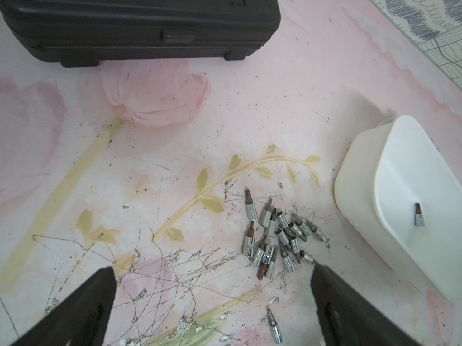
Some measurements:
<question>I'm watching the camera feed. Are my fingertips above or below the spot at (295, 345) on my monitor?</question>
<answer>above</answer>
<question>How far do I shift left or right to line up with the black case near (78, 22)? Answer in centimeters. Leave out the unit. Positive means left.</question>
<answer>9.2</answer>
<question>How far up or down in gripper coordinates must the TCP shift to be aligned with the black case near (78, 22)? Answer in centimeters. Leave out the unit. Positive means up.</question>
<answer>10.3</answer>
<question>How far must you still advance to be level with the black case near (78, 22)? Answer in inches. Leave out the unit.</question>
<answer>4.2</answer>
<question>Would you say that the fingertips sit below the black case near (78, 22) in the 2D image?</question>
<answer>yes</answer>
